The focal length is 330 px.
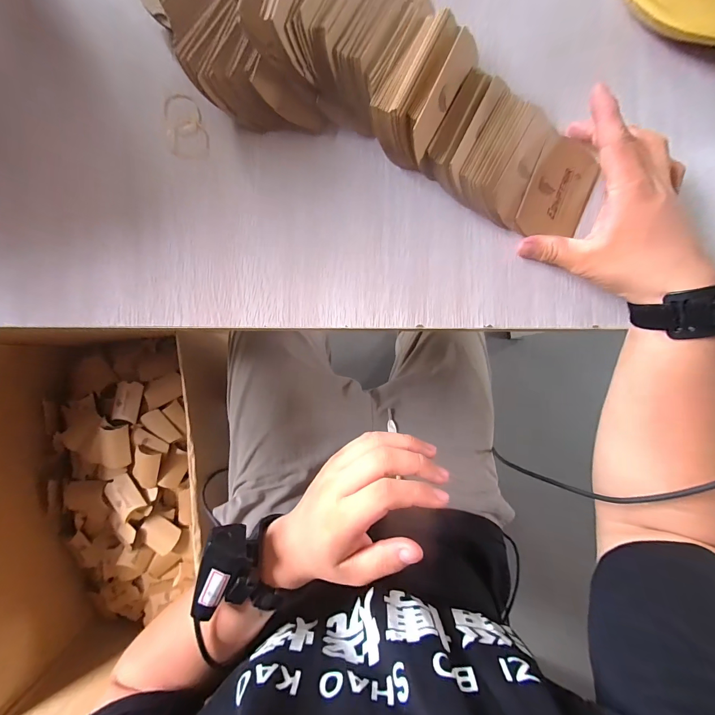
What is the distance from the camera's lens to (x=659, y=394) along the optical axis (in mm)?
264

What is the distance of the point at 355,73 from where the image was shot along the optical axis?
0.826ft

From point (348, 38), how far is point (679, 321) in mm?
317

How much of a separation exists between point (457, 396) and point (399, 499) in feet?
1.014

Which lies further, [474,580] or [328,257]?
[474,580]

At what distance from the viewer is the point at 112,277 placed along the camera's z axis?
28.3 cm

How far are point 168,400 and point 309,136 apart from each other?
24.51 inches

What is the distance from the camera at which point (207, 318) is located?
28.5 centimetres

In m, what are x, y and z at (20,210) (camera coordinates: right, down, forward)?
(-0.289, -0.126, 0.283)

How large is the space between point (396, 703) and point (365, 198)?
39.1 centimetres

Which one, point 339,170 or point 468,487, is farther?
point 468,487

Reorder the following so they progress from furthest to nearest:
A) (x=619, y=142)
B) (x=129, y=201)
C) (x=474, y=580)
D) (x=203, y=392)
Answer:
(x=203, y=392) → (x=474, y=580) → (x=129, y=201) → (x=619, y=142)

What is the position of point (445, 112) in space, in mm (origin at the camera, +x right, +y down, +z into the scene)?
(70, -194, 261)

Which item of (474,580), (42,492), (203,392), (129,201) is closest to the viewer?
(129,201)

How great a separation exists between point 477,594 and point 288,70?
1.931ft

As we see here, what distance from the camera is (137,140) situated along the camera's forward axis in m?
0.286

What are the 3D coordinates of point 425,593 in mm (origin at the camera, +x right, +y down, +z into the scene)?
(89, 307, 429)

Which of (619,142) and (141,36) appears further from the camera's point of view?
(141,36)

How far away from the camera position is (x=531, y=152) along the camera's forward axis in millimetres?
284

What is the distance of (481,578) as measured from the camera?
43.2cm

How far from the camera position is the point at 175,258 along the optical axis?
0.929 feet

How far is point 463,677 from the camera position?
0.772 feet

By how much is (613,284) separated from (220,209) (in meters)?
0.334
